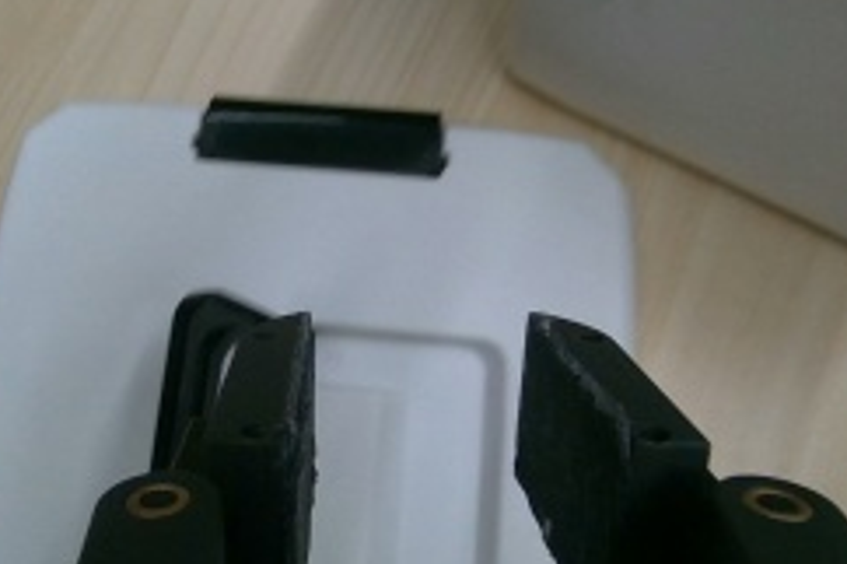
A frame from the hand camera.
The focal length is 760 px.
**Which of the black latch or the black handle survives longer if the picture is cropped downward from its top?**
the black handle

**Would moving the black handle leftward in the camera view bring it horizontally closer to the black latch?**
no

**A sideways reach starts at the black handle and ends at the black latch. Which image direction is that, right or left?**
right

